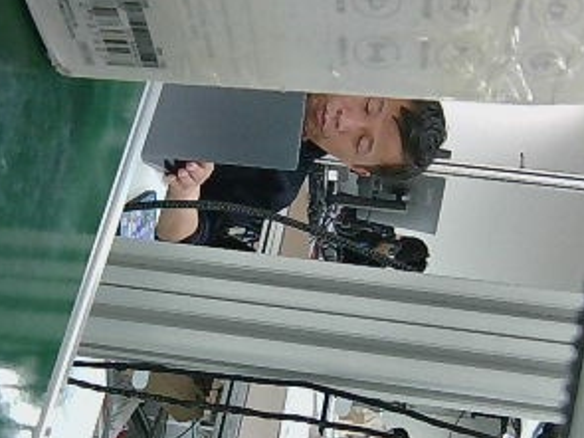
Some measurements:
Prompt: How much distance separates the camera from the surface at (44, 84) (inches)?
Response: roughly 10.1 in

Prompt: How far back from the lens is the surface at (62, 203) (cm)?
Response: roughly 28.4 cm

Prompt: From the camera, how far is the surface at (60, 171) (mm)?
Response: roughly 278 mm

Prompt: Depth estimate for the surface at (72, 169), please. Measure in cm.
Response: roughly 28.9 cm

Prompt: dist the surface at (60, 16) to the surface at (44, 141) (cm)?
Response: roughly 4.3 cm

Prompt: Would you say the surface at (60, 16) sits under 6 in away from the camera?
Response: no

